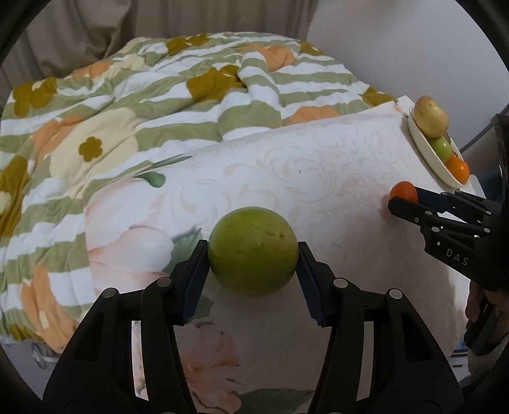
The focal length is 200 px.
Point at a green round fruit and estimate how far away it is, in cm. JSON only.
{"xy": [253, 249], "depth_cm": 8.7}
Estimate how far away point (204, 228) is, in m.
0.146
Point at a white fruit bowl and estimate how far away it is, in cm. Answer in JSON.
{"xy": [416, 134], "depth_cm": 23.6}
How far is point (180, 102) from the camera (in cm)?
45.2
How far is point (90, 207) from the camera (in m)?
0.135
